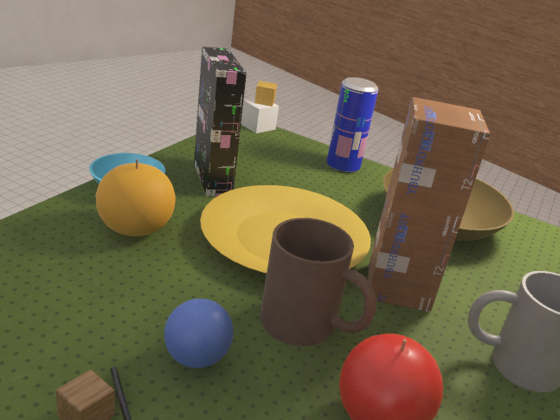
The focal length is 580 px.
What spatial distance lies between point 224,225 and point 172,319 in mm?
214

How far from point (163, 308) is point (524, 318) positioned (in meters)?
0.331

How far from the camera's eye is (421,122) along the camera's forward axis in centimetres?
50.9

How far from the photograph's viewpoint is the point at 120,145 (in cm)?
267.0

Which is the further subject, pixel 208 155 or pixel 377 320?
pixel 208 155

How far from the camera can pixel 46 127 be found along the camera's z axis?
2.725 m

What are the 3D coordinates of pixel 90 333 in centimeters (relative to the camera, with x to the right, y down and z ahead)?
(-16.4, 10.7, 51.7)

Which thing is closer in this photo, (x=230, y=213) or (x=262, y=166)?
(x=230, y=213)

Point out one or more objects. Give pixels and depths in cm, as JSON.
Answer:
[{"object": "ball", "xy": [198, 332], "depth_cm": 46.6}, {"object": "cube", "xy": [86, 401], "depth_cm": 42.0}, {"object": "box", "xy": [218, 119], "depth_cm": 70.2}, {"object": "can", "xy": [351, 125], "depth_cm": 82.8}]

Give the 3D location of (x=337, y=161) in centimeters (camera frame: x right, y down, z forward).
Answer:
(8.6, -7.2, 86.1)

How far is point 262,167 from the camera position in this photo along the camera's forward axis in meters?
0.849

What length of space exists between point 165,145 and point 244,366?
7.629 ft

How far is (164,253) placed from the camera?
2.080 feet

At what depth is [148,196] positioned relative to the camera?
61.3 centimetres

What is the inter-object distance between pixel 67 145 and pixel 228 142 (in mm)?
2081

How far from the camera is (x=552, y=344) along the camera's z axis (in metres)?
0.495

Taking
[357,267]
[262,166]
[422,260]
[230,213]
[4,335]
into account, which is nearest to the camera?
[4,335]

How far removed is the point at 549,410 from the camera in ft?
1.653
